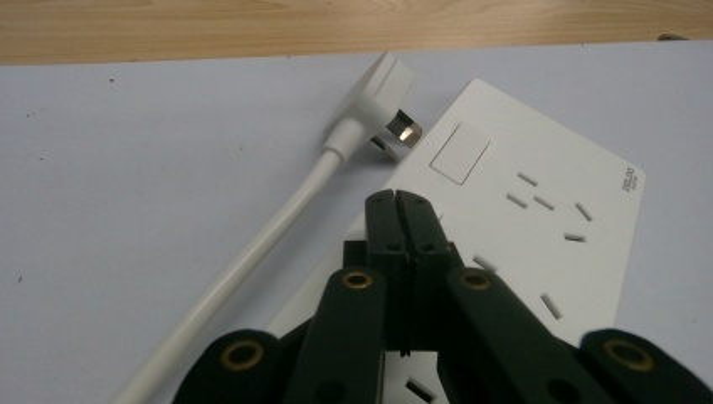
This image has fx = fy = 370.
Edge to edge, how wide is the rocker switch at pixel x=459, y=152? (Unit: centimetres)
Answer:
1.4 centimetres
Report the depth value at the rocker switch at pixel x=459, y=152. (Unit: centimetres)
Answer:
14.0 centimetres
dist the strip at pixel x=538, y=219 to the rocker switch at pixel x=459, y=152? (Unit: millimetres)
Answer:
37 millimetres
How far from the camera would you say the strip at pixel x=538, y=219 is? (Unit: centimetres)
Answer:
13.0 centimetres
